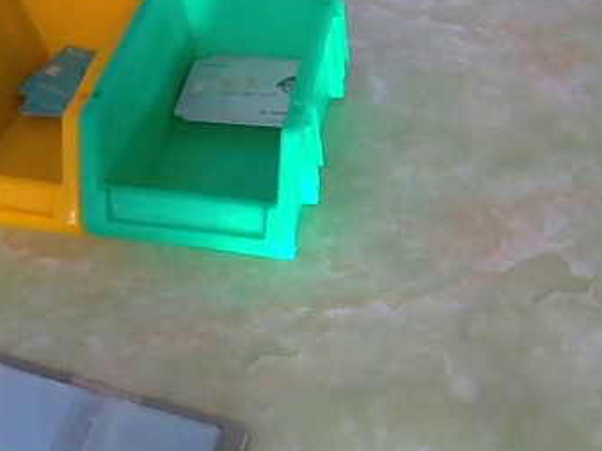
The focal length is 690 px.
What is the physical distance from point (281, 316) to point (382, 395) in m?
0.070

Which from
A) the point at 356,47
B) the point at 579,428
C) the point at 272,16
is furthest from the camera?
the point at 356,47

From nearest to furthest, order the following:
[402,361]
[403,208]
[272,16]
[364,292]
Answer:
1. [402,361]
2. [364,292]
3. [403,208]
4. [272,16]

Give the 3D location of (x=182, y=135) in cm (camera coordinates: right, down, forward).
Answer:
(-7.6, -5.8, 44.9)

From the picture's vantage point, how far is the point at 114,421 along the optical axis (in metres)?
0.345

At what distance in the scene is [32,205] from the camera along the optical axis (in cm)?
39.7

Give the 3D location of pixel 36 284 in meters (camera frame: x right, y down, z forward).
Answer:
(-0.154, 0.034, 0.411)

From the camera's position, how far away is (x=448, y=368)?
1.134 ft

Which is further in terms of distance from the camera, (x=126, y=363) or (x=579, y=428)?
(x=126, y=363)

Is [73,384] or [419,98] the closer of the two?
[73,384]

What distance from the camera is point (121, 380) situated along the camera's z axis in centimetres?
36.7

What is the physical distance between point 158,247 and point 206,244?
49mm

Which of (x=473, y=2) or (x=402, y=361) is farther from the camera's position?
(x=473, y=2)

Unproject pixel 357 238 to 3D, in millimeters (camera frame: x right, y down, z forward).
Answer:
(33, 7, 398)

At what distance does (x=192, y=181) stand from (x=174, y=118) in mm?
54

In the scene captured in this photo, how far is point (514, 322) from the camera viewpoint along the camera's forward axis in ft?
1.163

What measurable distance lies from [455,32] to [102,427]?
34.8cm

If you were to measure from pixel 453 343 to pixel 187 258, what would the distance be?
15.9 centimetres

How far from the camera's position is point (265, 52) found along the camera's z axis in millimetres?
475

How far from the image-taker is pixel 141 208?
0.379 meters

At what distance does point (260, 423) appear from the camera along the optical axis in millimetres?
343

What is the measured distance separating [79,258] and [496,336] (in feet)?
0.800

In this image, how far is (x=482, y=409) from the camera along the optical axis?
1.086ft
